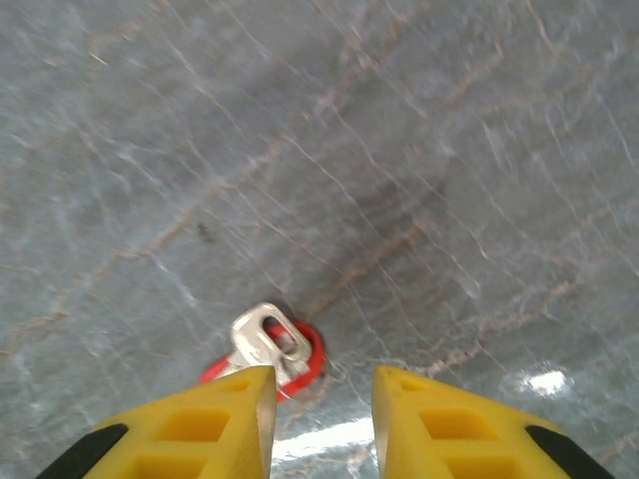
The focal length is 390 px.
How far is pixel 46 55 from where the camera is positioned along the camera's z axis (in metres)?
0.139

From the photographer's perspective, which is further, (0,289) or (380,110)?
(0,289)

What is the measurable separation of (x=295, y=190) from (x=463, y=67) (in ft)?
0.204

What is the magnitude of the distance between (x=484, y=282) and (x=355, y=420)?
60 mm

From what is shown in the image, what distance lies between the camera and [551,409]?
0.373ft

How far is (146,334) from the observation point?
137 mm

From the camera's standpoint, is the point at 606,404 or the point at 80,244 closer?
the point at 606,404

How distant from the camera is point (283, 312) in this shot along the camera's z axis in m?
0.128

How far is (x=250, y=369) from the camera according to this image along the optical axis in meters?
0.086

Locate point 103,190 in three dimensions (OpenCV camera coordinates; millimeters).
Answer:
(-78, -16, 138)

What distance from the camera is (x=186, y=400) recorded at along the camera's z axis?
0.072 metres

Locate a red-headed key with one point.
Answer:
(272, 347)

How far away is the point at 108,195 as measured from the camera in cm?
13.7

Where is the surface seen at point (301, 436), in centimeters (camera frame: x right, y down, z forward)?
(-0.7, 6.6, 12.8)

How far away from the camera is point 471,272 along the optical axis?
11.6cm

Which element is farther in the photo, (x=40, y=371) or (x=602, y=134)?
(x=40, y=371)

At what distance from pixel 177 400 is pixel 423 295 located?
0.075 meters

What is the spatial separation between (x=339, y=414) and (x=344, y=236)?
0.190ft
